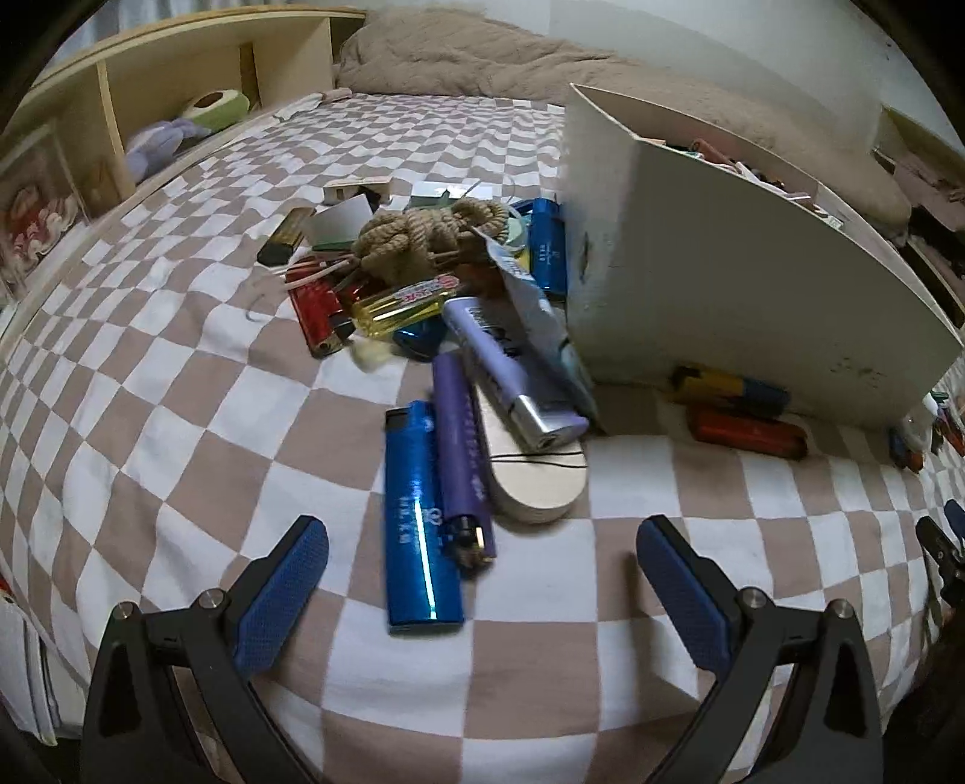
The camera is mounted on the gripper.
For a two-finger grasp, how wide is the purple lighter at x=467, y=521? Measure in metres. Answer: 0.014m
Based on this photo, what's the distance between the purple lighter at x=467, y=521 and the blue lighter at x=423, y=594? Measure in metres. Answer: 0.025m
